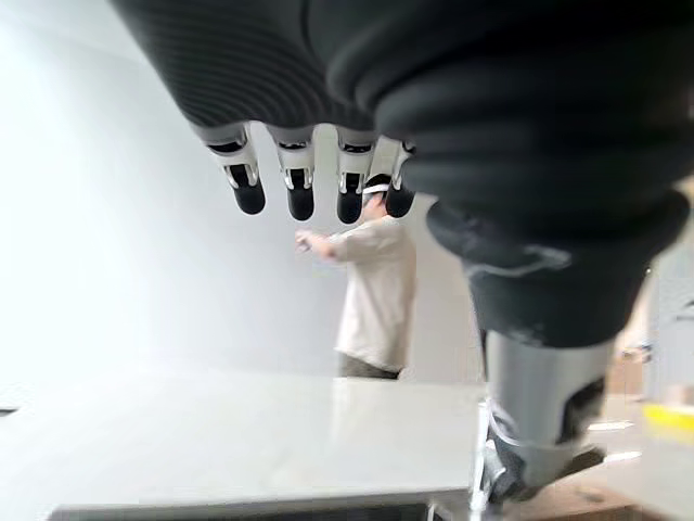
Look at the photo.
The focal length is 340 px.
Does point (x=114, y=498) lie beyond 5.4 in of the camera? Reply YES or NO. -> YES
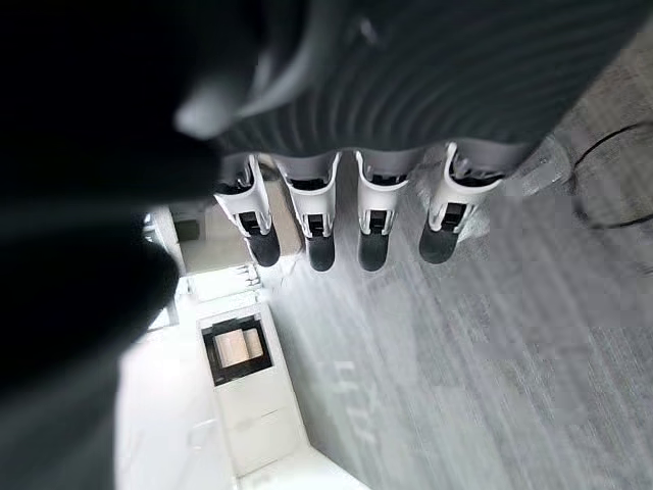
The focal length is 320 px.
Does point (x=506, y=422) lie beyond 20 in of the camera? Reply YES or NO. -> YES
